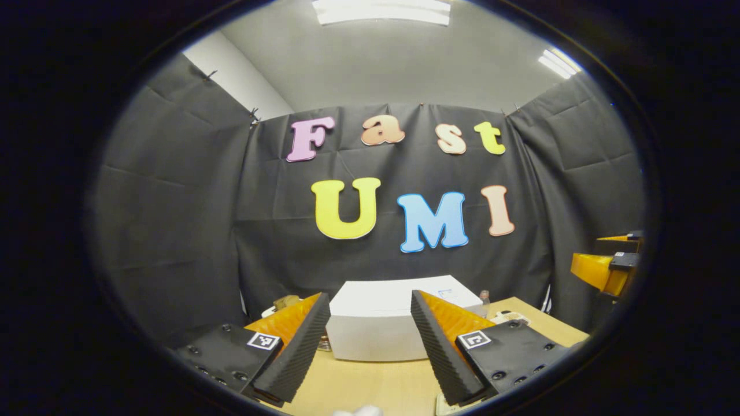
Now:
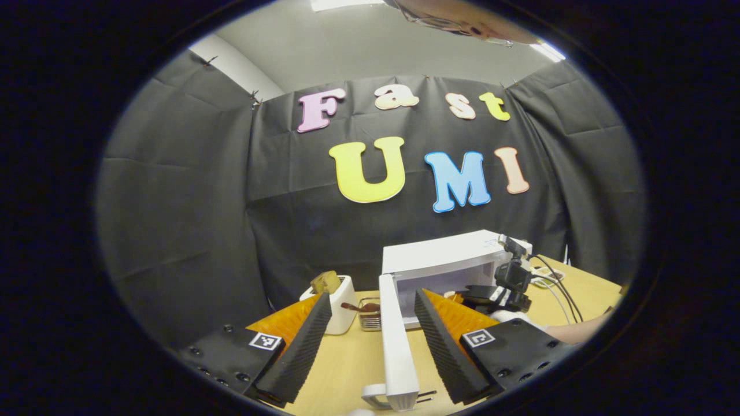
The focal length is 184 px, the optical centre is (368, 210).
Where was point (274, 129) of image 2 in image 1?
[266, 153]
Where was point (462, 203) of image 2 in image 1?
[434, 245]
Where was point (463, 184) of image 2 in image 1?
[437, 226]
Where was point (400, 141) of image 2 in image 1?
[377, 182]
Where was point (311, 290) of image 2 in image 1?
[273, 308]
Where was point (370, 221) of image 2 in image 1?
[342, 254]
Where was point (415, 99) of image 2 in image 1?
[400, 135]
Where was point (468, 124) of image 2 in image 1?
[456, 160]
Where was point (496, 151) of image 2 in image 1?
[482, 190]
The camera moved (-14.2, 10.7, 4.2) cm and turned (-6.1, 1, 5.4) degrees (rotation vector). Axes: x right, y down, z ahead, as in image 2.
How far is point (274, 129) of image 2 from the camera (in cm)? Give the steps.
Same point in image 1: (266, 153)
Lens distortion: too large to triangulate
Estimated depth: about 90.4 cm
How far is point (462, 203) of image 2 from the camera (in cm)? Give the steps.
Same point in image 1: (434, 245)
Lens distortion: too large to triangulate
Estimated depth: about 81.3 cm
